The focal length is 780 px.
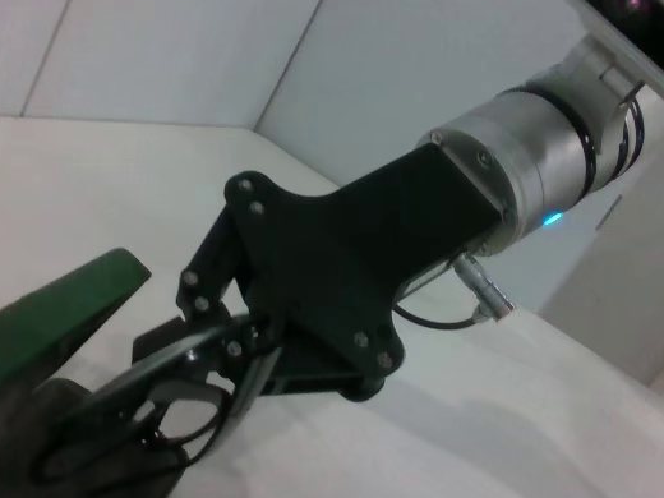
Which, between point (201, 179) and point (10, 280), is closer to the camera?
point (10, 280)

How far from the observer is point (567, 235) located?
0.817 metres

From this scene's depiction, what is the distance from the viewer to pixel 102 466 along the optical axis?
0.285m

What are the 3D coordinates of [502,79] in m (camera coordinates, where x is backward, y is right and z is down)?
(-0.813, 0.176, -0.175)

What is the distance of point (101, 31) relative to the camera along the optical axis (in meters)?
0.580

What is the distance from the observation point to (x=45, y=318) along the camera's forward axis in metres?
0.220

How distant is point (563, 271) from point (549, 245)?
0.031 meters

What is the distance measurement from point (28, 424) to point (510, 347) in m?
0.494

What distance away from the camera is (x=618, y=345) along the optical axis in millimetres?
1797

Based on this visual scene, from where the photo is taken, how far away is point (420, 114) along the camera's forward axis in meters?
0.848

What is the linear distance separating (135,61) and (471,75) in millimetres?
359

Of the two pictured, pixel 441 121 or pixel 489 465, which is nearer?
pixel 489 465

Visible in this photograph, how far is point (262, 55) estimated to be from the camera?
0.826m

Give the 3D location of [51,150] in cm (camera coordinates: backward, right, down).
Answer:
(-54.5, -19.7, -7.0)

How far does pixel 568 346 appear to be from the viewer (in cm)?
79.8

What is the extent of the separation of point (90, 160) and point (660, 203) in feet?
4.695

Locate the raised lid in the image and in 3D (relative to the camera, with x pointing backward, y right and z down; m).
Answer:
(13, 342), at (-0.206, -0.085, 0.025)

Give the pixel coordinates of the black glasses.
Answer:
[152, 418]

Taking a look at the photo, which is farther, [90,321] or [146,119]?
[146,119]
